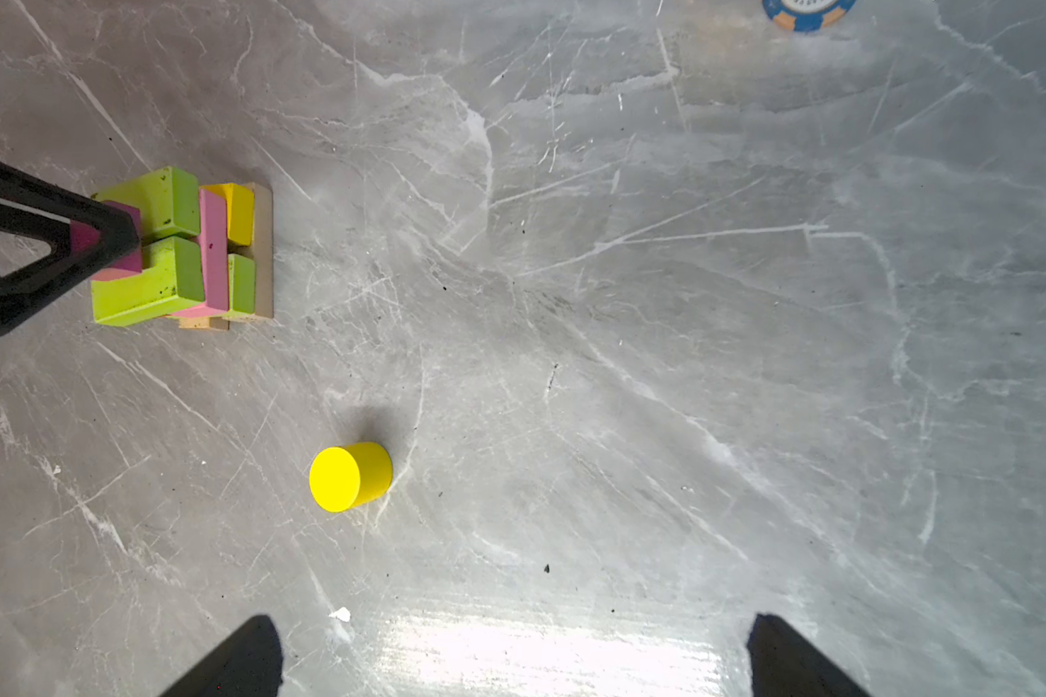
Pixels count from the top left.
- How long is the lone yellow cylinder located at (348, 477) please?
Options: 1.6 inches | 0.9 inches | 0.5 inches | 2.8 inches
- 1.6 inches
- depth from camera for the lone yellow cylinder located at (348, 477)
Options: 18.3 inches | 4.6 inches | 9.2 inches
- 9.2 inches
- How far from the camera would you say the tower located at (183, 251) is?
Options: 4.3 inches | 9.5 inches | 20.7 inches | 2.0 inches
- 9.5 inches
